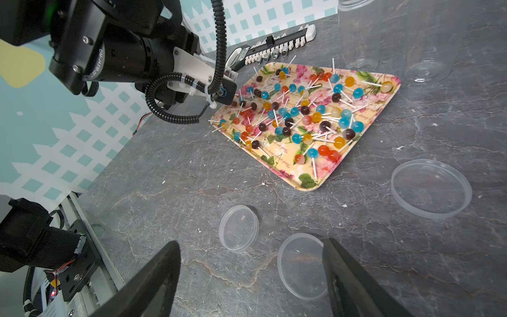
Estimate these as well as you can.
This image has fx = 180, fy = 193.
Aligning the TCP with the floral tray at (307, 186) requires a shift to the right.
Looking through the camera, the floral tray at (307, 186) is about 0.233 m away.
